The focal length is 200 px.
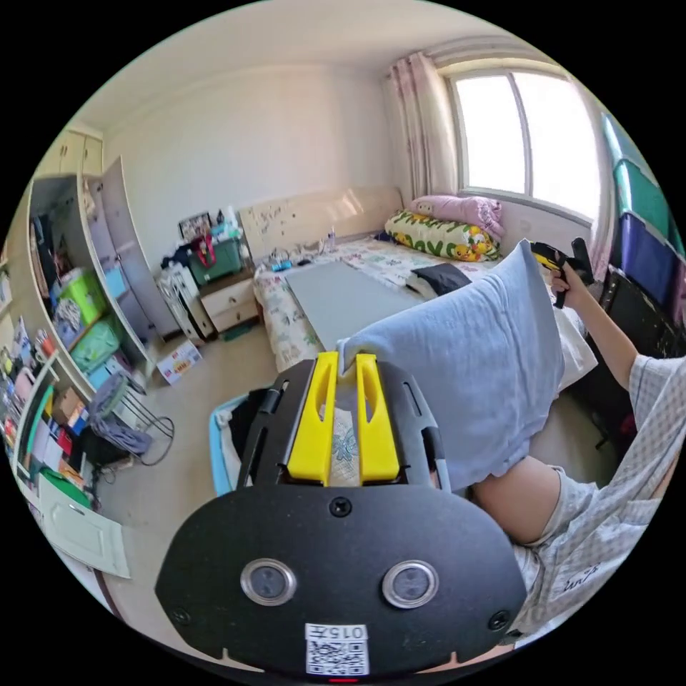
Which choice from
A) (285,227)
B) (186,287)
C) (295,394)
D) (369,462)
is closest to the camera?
(369,462)

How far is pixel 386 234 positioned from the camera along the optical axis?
188.5 centimetres

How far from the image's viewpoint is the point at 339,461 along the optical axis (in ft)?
1.290

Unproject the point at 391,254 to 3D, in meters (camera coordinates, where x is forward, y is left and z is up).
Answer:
(1.511, -0.377, 0.779)

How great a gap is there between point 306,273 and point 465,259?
117.7 cm

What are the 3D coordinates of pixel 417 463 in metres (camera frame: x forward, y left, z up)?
(0.060, -0.025, -0.040)

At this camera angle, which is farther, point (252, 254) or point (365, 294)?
point (252, 254)

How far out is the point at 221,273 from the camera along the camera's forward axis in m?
1.547

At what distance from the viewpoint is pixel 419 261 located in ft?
4.262

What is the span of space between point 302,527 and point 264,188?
92.79 inches

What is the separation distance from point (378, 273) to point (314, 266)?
559mm

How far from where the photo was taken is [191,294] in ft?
4.610

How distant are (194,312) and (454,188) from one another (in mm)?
2826

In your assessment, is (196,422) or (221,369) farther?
(221,369)

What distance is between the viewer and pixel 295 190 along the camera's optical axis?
1.652 meters

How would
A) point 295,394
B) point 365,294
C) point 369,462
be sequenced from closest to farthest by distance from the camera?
1. point 369,462
2. point 295,394
3. point 365,294

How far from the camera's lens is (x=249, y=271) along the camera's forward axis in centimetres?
161.0

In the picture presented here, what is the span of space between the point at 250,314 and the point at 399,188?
231.1 cm

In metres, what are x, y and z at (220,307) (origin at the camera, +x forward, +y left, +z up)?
(1.516, 1.077, 0.360)

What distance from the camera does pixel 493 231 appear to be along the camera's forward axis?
4.006 feet

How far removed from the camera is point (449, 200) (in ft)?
4.163

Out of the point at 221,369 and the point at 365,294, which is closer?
the point at 365,294

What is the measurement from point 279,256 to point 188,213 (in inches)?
44.06
